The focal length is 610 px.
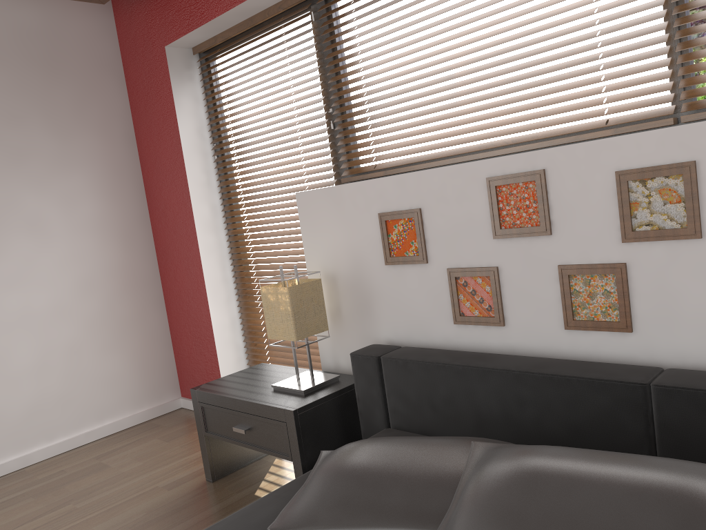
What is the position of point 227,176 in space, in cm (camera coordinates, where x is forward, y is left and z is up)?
(343, 70, 50)

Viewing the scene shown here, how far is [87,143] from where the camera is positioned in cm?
351

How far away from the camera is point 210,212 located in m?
3.50

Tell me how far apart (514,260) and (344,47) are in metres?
1.37

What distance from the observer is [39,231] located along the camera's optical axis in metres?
3.31

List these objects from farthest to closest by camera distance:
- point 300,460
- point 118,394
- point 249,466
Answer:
point 118,394 → point 249,466 → point 300,460

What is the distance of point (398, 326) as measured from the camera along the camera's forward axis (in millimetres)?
2361

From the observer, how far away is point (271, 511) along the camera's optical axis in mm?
1707

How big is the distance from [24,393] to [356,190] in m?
2.17

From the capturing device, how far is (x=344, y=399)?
236 centimetres

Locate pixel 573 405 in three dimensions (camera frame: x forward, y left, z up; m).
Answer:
(1.70, -0.62, -0.39)

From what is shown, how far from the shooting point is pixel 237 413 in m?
2.44

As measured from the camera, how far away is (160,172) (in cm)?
358

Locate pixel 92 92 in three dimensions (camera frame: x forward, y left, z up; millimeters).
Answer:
(3537, 1506, 995)

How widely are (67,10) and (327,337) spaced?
8.19 feet

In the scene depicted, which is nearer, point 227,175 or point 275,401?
point 275,401

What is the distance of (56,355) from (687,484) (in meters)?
3.17

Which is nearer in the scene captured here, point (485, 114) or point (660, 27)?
point (660, 27)

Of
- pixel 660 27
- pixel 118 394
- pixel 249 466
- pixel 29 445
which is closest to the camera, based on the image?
pixel 660 27

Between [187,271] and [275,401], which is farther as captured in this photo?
[187,271]

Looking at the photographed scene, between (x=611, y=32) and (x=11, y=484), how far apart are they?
3249 millimetres

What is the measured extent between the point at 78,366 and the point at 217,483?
4.19ft

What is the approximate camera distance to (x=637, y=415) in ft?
5.20
